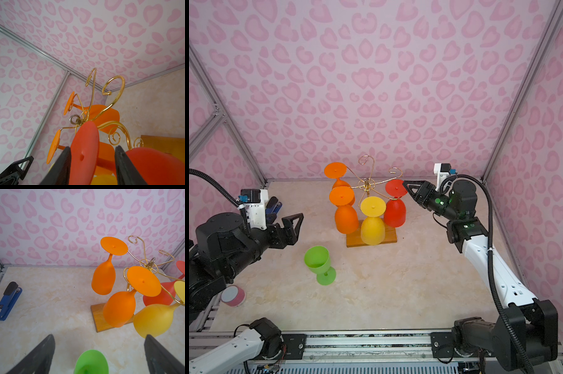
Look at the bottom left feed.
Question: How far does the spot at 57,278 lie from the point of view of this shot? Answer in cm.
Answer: About 62.2 cm

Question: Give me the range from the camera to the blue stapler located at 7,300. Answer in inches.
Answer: About 17.7 in

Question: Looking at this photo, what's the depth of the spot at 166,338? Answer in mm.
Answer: About 491 mm

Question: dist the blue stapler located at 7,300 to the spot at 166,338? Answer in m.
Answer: About 0.741 m

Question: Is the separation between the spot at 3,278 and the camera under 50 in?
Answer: Yep

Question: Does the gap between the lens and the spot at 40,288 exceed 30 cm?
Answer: Yep

